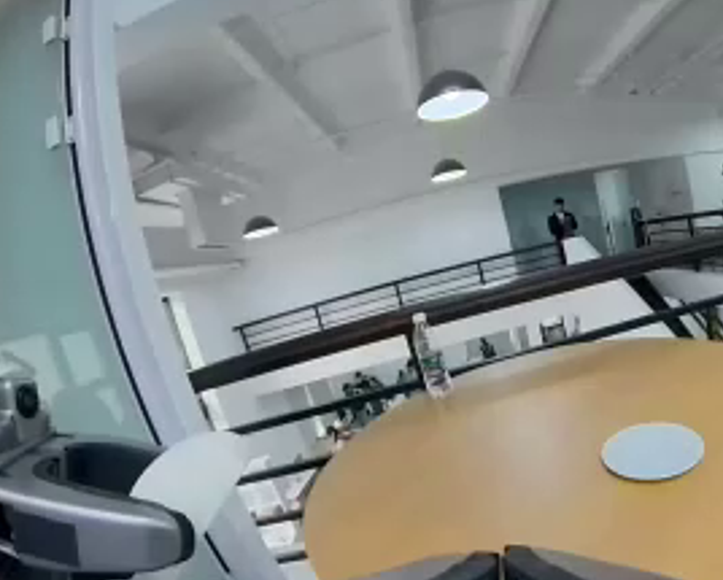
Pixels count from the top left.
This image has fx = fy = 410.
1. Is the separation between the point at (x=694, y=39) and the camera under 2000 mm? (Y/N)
N
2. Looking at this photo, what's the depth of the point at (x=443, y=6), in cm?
The camera is 416.7 cm from the point at (x=443, y=6).
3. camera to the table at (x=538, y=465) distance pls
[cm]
It's roughly 57.7 cm from the lens.
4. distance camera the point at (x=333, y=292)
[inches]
Somewhere near 294.8 in.
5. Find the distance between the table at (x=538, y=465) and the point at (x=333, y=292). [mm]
About 6959 mm, straight-line.
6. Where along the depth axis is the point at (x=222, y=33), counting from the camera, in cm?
Around 338.6 cm.
